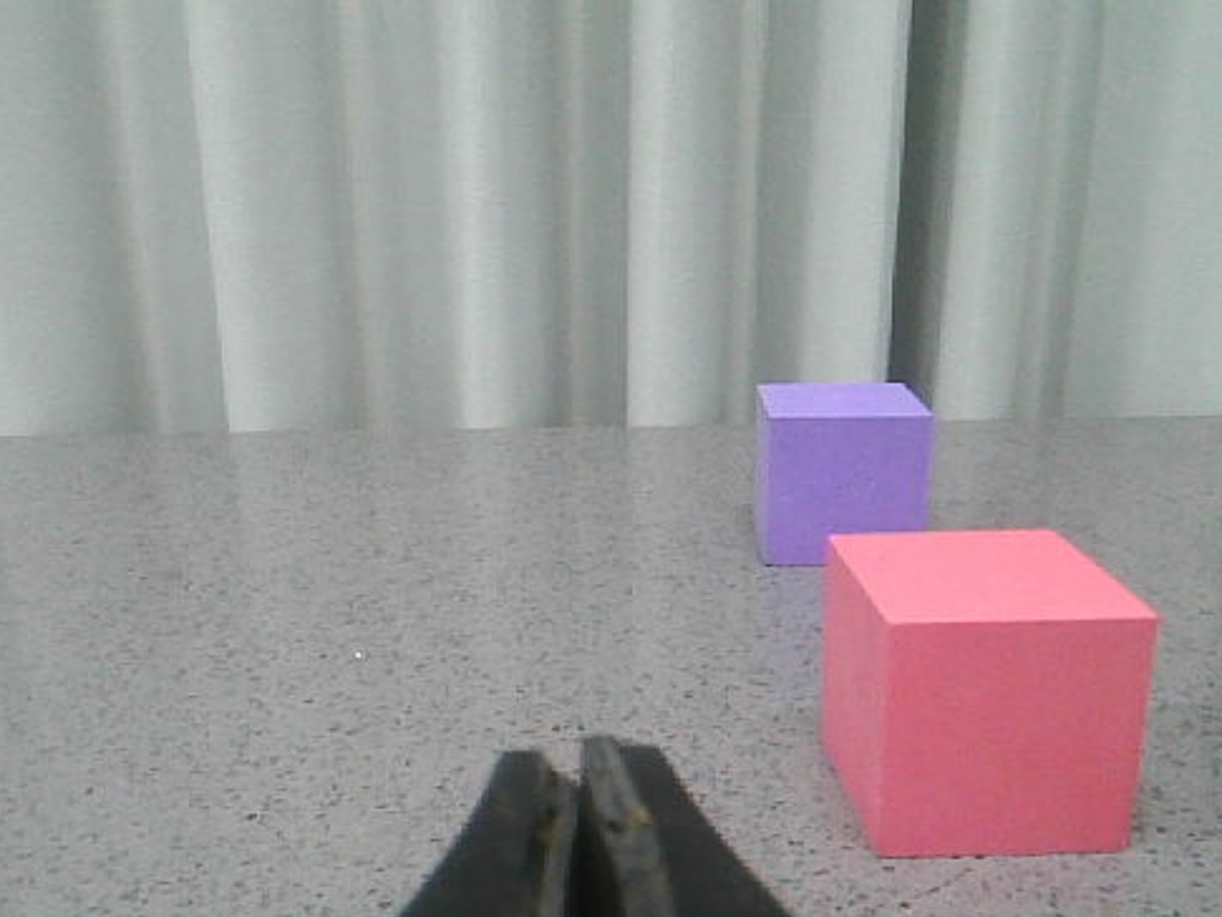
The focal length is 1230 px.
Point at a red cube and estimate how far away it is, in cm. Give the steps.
Location: (988, 656)
Endpoints: (825, 694), (1147, 694)
Apparent span = 1147 − 825 = 322 px
True span ≈ 7.7 cm
Distance from the camera = focal length × true span ÷ apparent span = 1230 × 7.7 ÷ 322 = 29.4 cm
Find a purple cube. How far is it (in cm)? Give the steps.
Location: (842, 447)
Endpoints: (759, 473), (928, 473)
Apparent span = 928 − 759 = 169 px
True span ≈ 6.3 cm
Distance from the camera = focal length × true span ÷ apparent span = 1230 × 6.3 ÷ 169 = 45.9 cm
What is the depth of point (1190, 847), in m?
0.291
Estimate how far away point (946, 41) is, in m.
0.657
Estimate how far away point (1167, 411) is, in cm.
71.9
